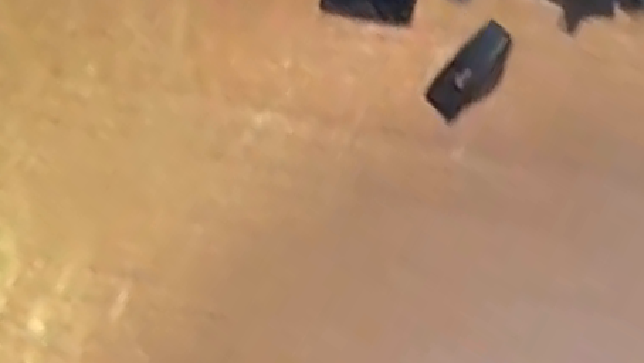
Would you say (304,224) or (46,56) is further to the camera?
(46,56)

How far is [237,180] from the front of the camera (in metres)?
0.404

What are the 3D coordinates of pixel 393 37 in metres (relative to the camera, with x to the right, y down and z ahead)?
(0.031, -0.063, 0.432)

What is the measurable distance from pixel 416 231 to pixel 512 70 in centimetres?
8.5

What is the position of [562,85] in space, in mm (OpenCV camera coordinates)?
(100, -40, 405)

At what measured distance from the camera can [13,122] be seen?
17.16 inches

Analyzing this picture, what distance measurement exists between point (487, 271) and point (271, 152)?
10.5 cm

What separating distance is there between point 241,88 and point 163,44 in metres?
0.046

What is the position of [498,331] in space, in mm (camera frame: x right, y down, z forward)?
(63, 54, 349)

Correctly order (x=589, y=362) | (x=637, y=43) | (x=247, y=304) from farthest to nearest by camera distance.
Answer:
1. (x=637, y=43)
2. (x=247, y=304)
3. (x=589, y=362)

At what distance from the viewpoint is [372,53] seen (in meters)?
0.429

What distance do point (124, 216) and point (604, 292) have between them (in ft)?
0.625

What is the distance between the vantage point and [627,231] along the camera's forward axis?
1.190ft

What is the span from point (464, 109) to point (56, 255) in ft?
0.570

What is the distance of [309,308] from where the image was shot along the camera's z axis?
1.202 feet

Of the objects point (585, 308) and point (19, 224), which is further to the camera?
point (19, 224)

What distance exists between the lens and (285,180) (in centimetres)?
40.2

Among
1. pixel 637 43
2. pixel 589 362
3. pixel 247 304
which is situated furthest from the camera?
pixel 637 43

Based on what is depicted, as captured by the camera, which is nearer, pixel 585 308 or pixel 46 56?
pixel 585 308

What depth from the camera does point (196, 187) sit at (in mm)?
405

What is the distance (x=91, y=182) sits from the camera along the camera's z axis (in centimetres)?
41.5

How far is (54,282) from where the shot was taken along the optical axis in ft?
1.292

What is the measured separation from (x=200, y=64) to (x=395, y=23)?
0.285ft
